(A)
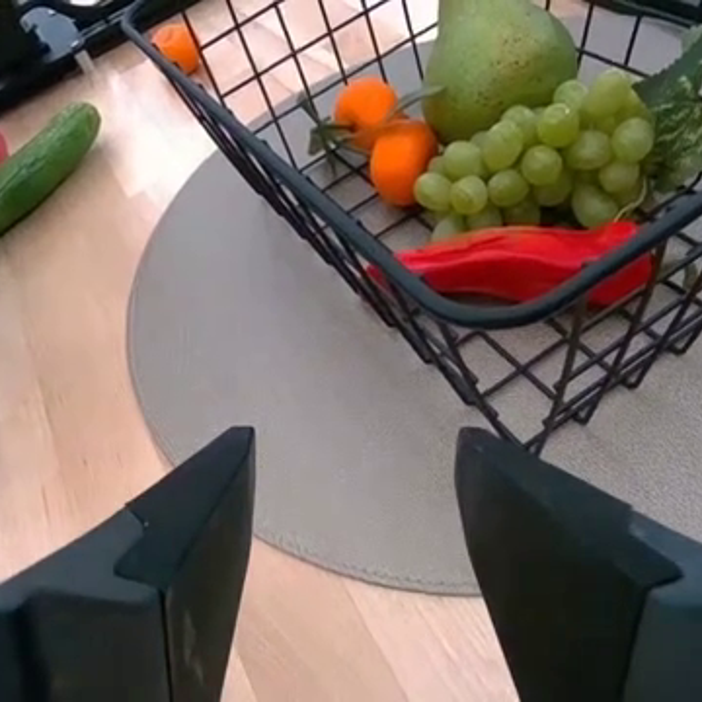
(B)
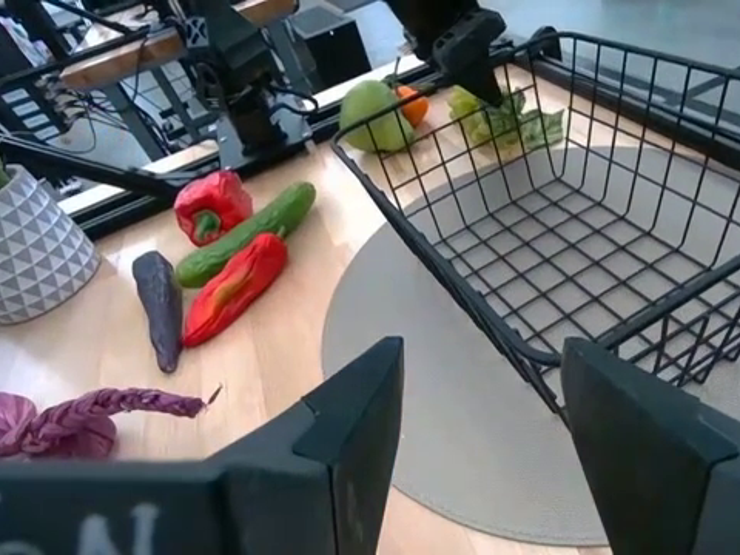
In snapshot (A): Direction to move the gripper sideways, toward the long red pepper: right.
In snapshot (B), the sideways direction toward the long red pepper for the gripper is left.
